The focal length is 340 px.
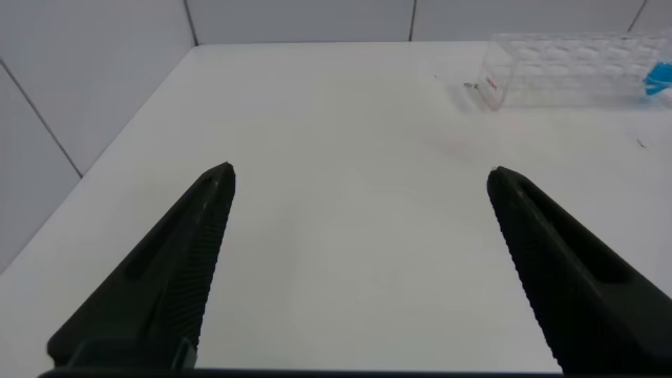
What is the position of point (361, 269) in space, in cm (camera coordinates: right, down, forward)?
(2.5, 6.3, 26.1)

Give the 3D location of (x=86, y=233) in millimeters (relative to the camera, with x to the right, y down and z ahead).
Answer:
(-210, 40, 290)

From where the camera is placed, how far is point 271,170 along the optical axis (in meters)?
0.347

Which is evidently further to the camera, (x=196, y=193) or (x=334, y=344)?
(x=334, y=344)

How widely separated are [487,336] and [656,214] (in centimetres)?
21.2

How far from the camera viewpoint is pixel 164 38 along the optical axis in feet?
1.639

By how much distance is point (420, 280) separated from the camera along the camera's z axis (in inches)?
9.97

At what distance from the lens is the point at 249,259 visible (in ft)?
0.881

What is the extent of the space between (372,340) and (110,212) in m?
0.256

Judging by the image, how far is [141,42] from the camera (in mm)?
442

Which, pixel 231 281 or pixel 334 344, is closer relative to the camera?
pixel 334 344

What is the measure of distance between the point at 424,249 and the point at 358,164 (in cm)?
11.7

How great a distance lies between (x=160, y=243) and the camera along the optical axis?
80 mm

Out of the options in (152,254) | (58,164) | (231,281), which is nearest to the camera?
(152,254)

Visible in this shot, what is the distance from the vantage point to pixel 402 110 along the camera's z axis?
1.405 ft

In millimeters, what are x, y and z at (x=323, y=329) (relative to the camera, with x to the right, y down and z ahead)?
(-4, 95, 227)

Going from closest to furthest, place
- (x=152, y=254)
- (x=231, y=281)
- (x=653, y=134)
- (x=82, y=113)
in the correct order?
(x=152, y=254) < (x=231, y=281) < (x=82, y=113) < (x=653, y=134)

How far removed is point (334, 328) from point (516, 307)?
129 mm

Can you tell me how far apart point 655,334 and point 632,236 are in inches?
11.48

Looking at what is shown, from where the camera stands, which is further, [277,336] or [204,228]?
[277,336]

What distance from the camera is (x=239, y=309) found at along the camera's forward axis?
239 millimetres

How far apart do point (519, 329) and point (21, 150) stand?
40.7 cm

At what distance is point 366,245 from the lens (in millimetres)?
277
